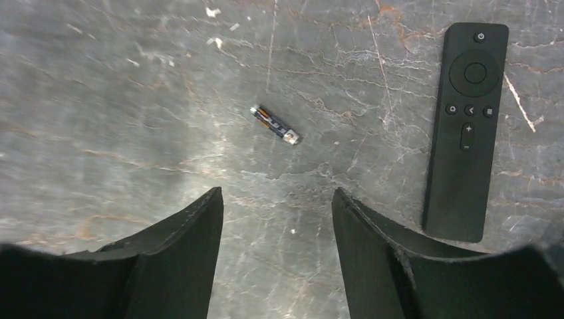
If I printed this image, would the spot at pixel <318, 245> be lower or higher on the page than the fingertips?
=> lower
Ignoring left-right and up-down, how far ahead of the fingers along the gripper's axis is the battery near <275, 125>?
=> 76 mm
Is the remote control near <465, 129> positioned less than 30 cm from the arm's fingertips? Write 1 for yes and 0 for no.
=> 1
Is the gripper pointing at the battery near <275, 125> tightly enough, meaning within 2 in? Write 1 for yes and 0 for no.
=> 1
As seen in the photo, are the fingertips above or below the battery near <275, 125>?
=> below
